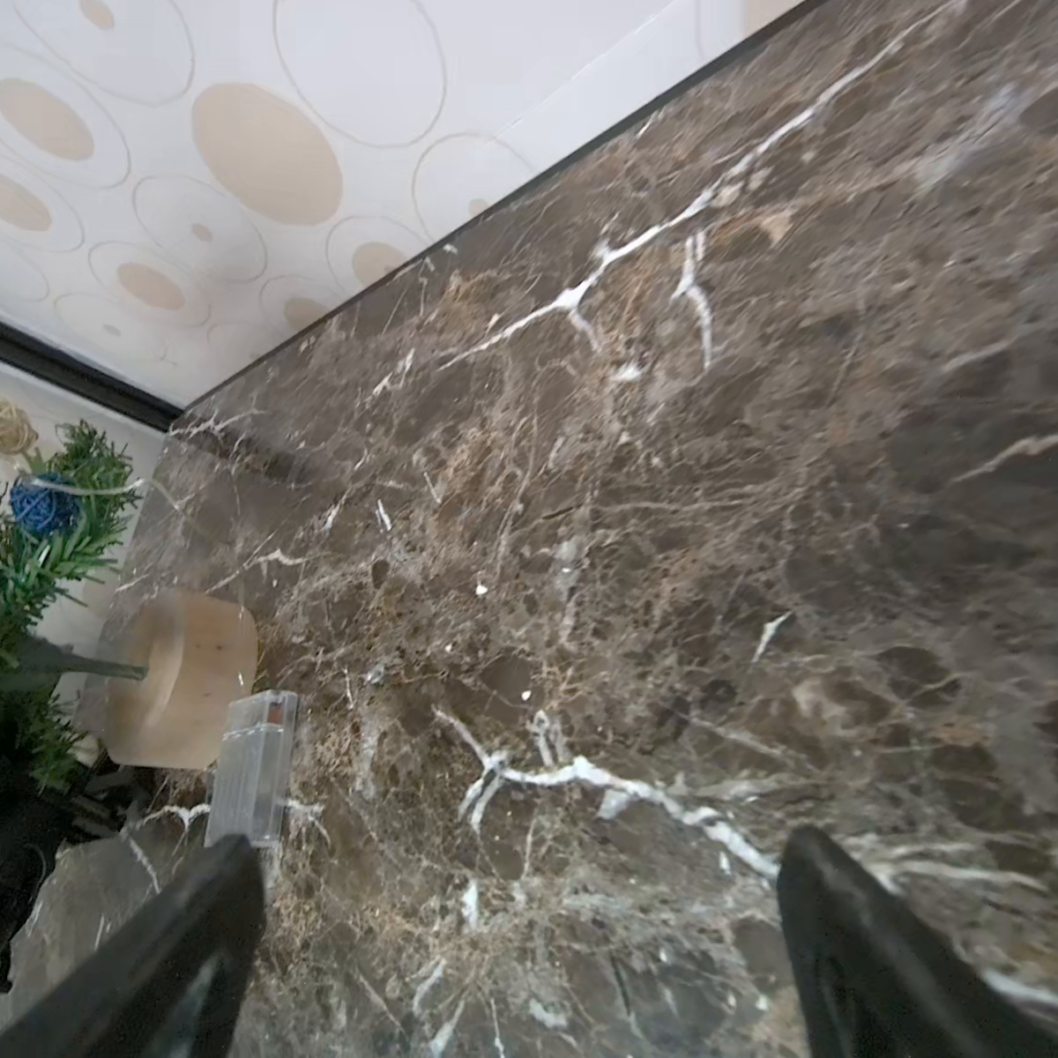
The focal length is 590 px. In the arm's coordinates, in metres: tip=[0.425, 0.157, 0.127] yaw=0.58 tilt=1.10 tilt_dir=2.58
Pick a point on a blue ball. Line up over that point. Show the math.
Blue ball: pixel (42, 509)
Where the gripper would land: (770, 861)
Gap right in the image ≈ -0.279 m
Gap up in the image ≈ 0.142 m
Image right, in the arm's axes = (cos(yaw), sin(yaw)) = (cos(0.58), sin(0.58)) = (0.836, 0.548)
Image up, in the arm's axes = (-sin(yaw), cos(yaw)) = (-0.548, 0.836)
Move = gap right × image right + gap up × image up = -0.279 × (0.836, 0.548) + 0.142 × (-0.548, 0.836) = (-0.311, -0.034) m
New position = tip + move = (0.425, 0.157) + (-0.311, -0.034) = (0.114, 0.123) m
Length of the move = √((-0.311)² + (-0.034)²) = 0.313 m
Lined up before moving (within 0.02 m)? 0.313 ≥ 0.02, so no
